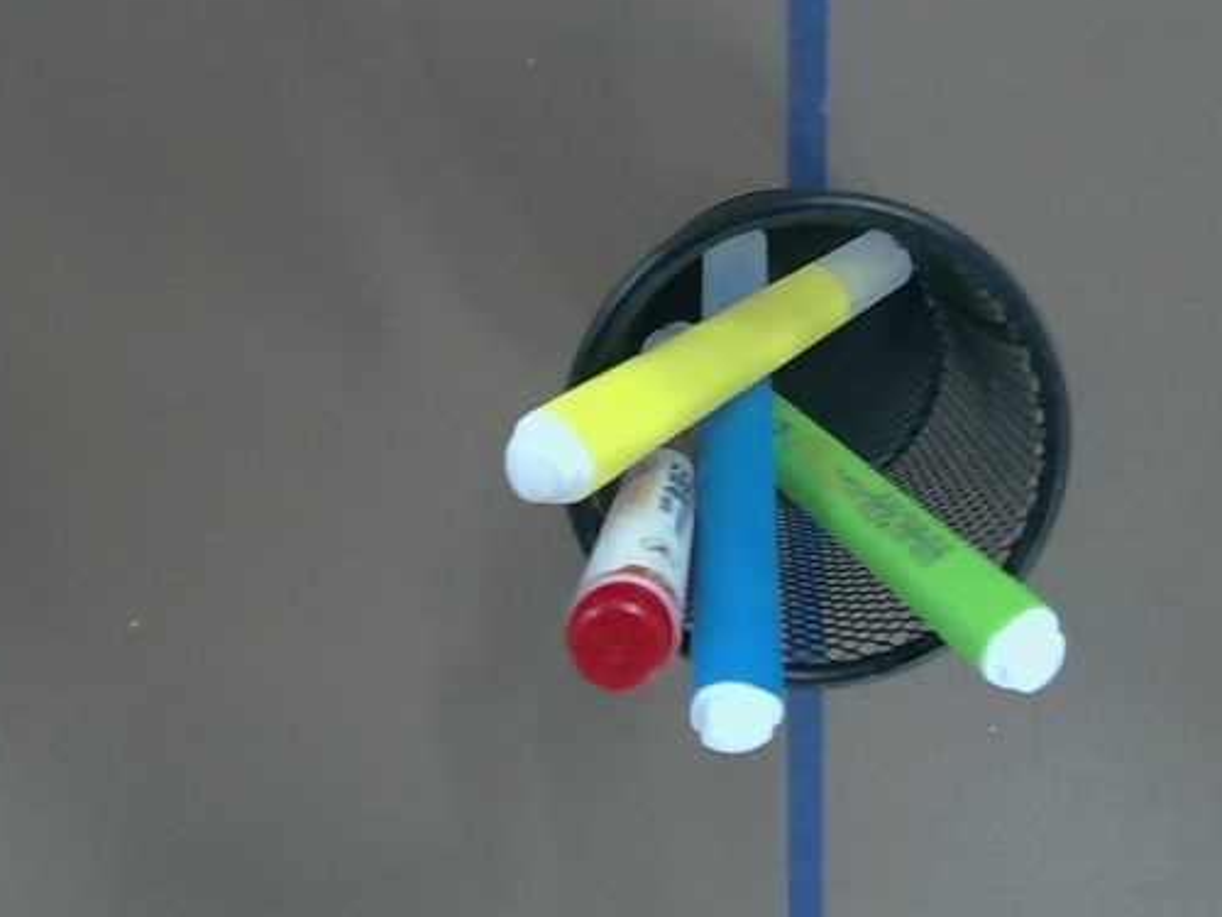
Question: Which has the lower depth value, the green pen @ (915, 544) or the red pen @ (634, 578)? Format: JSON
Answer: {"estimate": "red pen"}

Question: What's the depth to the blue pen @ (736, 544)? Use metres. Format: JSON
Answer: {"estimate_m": 0.200}

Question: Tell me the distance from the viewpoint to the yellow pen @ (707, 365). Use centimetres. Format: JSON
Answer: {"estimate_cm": 20.4}

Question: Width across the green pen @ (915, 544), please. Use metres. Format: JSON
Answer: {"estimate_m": 0.015}

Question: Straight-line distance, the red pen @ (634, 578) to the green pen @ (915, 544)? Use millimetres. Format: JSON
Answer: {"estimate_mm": 64}

